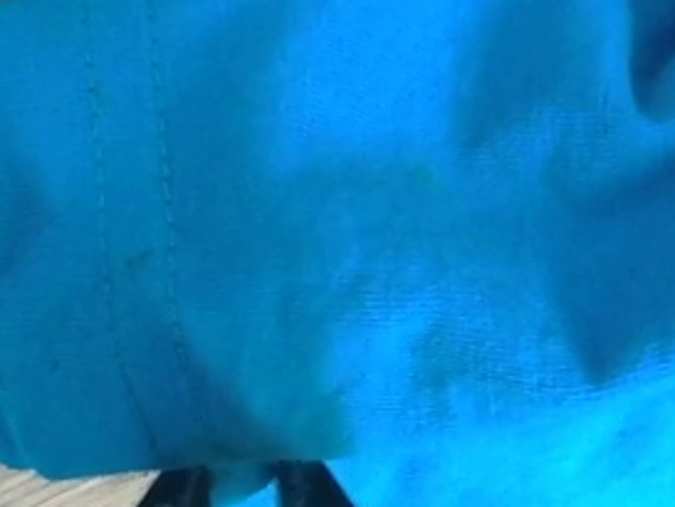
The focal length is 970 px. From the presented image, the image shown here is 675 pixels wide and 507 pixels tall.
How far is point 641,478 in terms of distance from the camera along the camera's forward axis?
0.593ft

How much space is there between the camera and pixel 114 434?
10.0 centimetres

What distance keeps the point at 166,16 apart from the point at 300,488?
0.057 m

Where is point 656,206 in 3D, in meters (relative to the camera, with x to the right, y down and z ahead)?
(0.032, -0.005, 0.102)

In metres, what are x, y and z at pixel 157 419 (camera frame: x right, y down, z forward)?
(-0.019, 0.018, 0.101)

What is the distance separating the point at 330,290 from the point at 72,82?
0.111 ft

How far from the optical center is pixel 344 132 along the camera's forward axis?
0.102 m

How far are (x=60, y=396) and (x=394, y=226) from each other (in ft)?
0.127

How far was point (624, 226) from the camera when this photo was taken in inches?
4.02

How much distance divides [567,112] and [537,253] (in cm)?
1.5

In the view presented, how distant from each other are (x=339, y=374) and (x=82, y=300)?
0.089ft

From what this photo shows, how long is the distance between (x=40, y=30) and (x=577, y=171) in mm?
57

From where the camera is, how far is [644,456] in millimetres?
177

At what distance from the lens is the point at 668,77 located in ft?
0.353

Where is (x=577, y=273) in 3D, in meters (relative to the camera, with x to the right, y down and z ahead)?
(0.024, 0.002, 0.101)

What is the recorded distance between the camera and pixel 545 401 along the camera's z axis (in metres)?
0.098

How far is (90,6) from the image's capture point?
3.97 inches

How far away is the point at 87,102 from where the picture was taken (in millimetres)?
99
